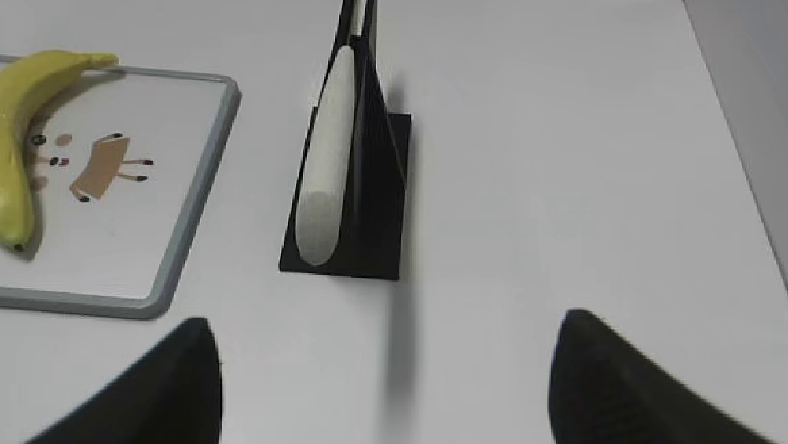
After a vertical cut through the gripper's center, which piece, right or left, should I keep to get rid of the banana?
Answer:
Right.
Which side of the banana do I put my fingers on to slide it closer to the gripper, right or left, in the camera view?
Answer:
Left.
